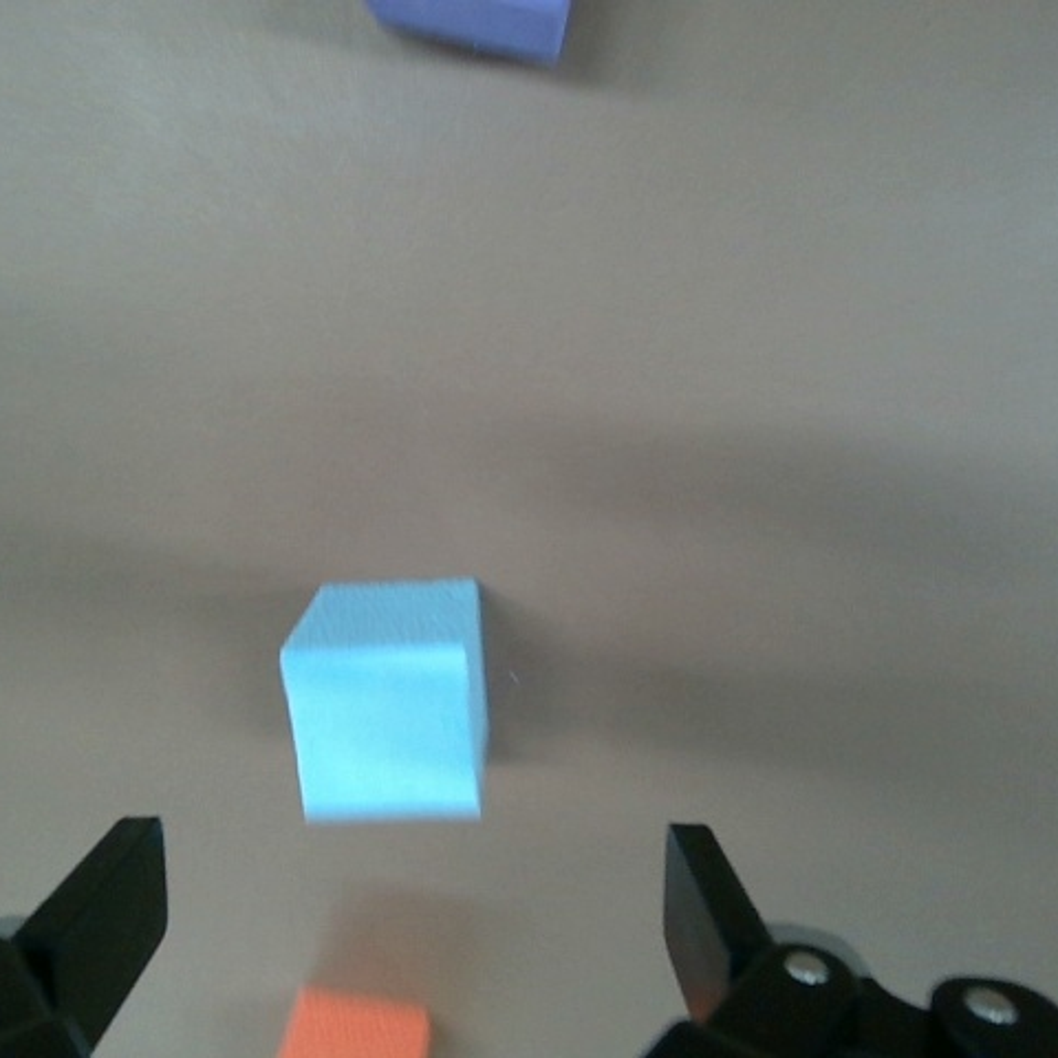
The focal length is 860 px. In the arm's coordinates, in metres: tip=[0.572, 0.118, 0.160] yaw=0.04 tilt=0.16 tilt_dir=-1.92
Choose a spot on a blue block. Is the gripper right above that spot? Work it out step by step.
Blue block: at (391, 699)
Where the gripper would land: (459, 648)
Gap right in the picture ≈ -0.021 m
Gap up in the picture ≈ -0.015 m
Picture right, in the arm's axes = (cos(yaw), sin(yaw)) = (cos(0.04), sin(0.04)) = (0.999, 0.040)
Picture up, in the arm's axes = (-sin(yaw), cos(yaw)) = (-0.040, 0.999)
Move = gap right · picture right + gap up · picture up = -0.021 · (0.999, 0.040) + (-0.015) · (-0.040, 0.999) = (-0.020, -0.016) m
Target = tip + move = (0.572, 0.118) + (-0.020, -0.016) = (0.552, 0.102) m
Length of the move = √((-0.020)² + (-0.016)²) = 0.026 m
Lined up (within 0.02 m)? 0.026 ≥ 0.02, so no
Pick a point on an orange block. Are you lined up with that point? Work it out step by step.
Orange block: at (360, 1023)
Where the gripper would land: (459, 648)
Gap right in the picture ≈ -0.052 m
Gap up in the picture ≈ -0.211 m
Picture right, in the arm's axes = (cos(yaw), sin(yaw)) = (cos(0.04), sin(0.04)) = (0.999, 0.040)
Picture up, in the arm's axes = (-sin(yaw), cos(yaw)) = (-0.040, 0.999)
Move = gap right · picture right + gap up · picture up = -0.052 · (0.999, 0.040) + (-0.211) · (-0.040, 0.999) = (-0.044, -0.213) m
Target = tip + move = (0.572, 0.118) + (-0.044, -0.213) = (0.528, -0.095) m
Length of the move = √((-0.044)² + (-0.213)²) = 0.217 m
Lined up (within 0.02 m)? 0.217 ≥ 0.02, so no
